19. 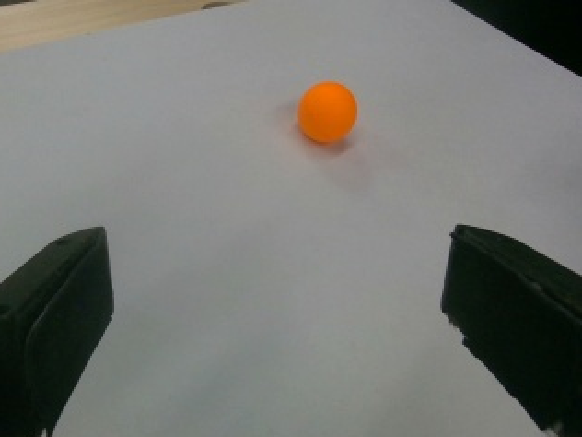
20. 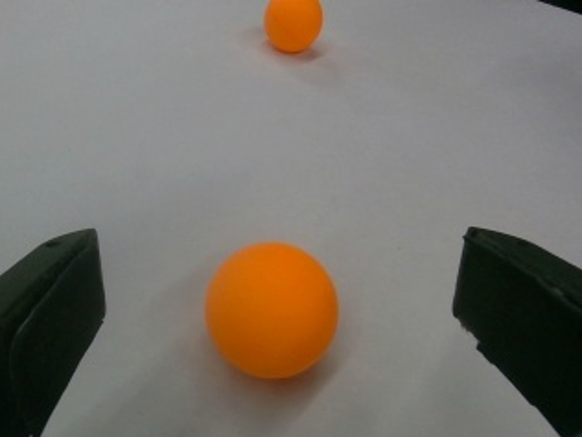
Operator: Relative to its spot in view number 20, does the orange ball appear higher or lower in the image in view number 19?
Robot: Higher.
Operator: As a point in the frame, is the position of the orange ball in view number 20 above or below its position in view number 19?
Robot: Below.
